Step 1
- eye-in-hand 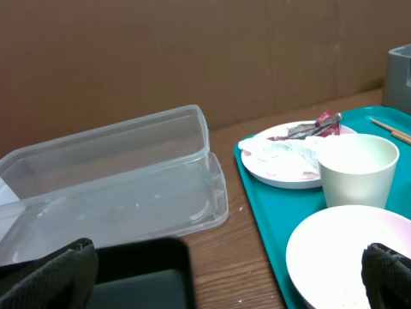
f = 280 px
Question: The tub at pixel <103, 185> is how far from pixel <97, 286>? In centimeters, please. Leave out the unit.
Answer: 11.2

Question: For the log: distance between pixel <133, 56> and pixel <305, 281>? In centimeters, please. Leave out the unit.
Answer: 48.9

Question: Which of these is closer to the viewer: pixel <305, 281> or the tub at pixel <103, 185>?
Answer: pixel <305, 281>

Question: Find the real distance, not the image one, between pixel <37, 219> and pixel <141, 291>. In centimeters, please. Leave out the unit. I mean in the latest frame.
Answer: 15.3

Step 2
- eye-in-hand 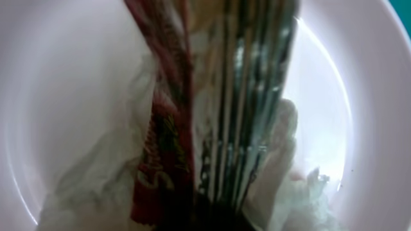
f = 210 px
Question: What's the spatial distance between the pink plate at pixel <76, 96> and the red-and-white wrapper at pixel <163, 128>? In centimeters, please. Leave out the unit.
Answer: 4.5

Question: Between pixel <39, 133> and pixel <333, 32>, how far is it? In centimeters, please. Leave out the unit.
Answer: 13.9

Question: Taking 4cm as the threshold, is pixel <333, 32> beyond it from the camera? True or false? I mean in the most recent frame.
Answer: true

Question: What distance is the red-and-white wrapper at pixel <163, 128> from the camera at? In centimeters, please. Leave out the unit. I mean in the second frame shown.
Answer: 9.2

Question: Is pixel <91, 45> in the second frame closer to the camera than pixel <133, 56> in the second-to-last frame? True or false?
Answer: true

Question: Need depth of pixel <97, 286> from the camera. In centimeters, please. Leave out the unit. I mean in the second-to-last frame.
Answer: 31.9

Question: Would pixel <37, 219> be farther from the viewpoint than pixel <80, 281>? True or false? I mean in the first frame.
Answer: true

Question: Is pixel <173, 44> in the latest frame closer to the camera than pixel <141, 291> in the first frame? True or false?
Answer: true

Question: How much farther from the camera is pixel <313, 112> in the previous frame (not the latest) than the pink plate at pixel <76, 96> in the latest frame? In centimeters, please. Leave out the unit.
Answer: 48.0

